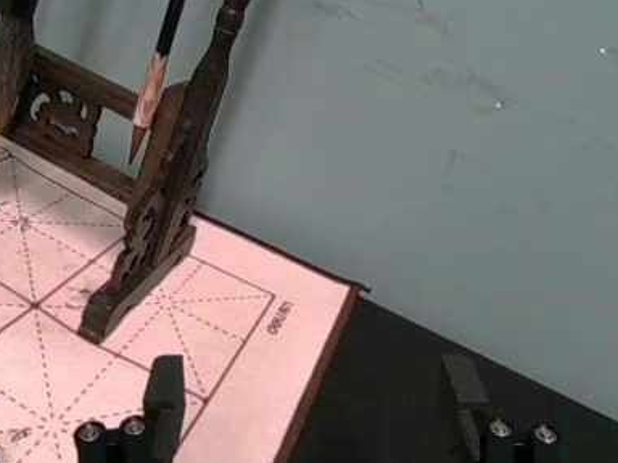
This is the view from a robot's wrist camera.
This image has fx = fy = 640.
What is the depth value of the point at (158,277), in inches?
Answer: Around 14.1 inches.
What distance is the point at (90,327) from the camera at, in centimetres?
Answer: The point at (90,327) sits about 31.2 centimetres away.
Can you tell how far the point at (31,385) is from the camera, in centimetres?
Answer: It's about 27.9 centimetres away.
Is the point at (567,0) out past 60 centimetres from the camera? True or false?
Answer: false
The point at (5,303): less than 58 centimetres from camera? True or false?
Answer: true
